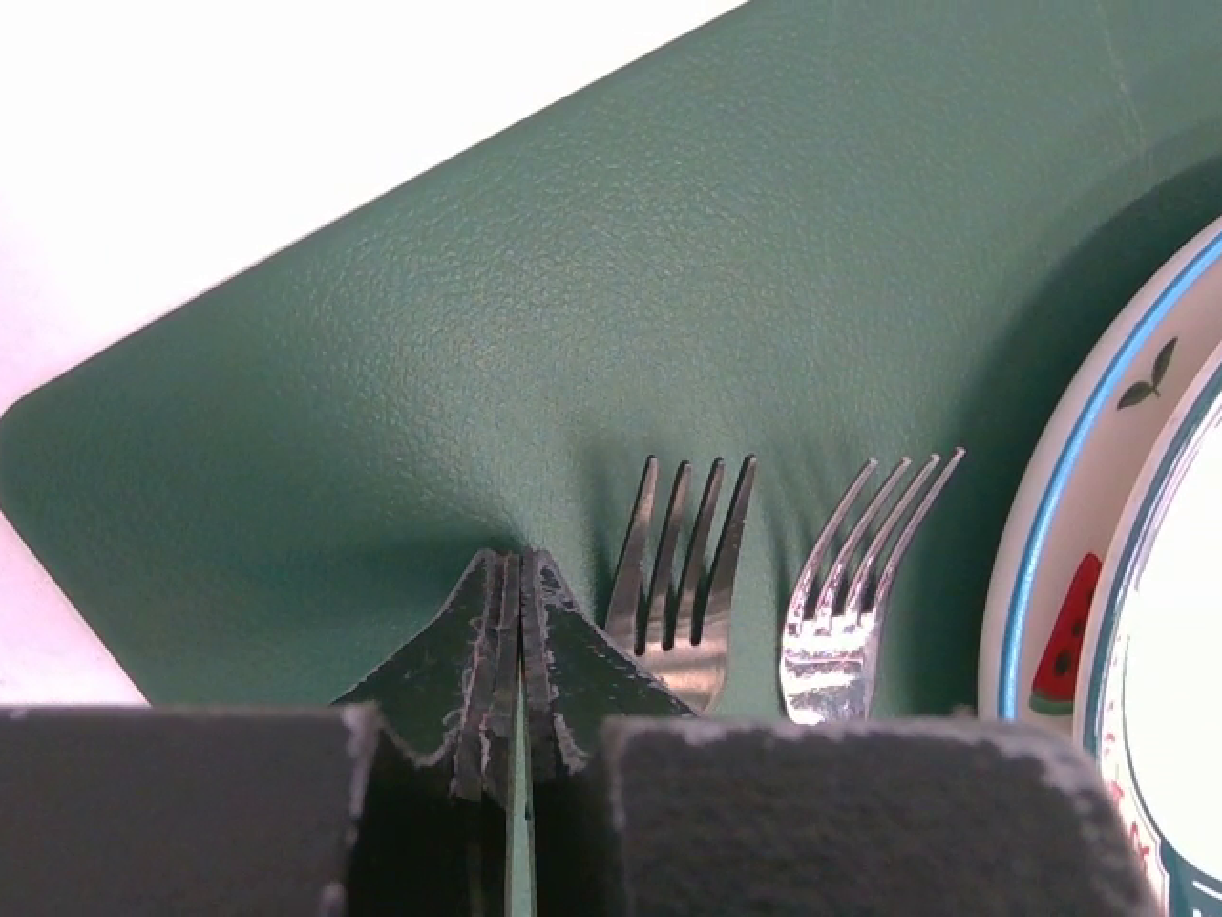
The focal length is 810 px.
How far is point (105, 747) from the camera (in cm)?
3.1
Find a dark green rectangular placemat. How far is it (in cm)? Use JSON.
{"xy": [795, 256], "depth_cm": 15.9}
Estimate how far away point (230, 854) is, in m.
0.028
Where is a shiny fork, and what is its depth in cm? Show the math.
Pixel: (667, 625)
Edge pixels: (616, 568), (734, 585)
Size in pixels = √((734 - 616)² + (585 - 568)²) = 119 px
Physical size ≈ 2.5 cm
Depth = focal length · physical size / size in pixels = 810 · 2.5 / 119 = 17.0 cm
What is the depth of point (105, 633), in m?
0.143
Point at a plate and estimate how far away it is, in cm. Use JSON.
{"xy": [1161, 339], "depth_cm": 15.6}
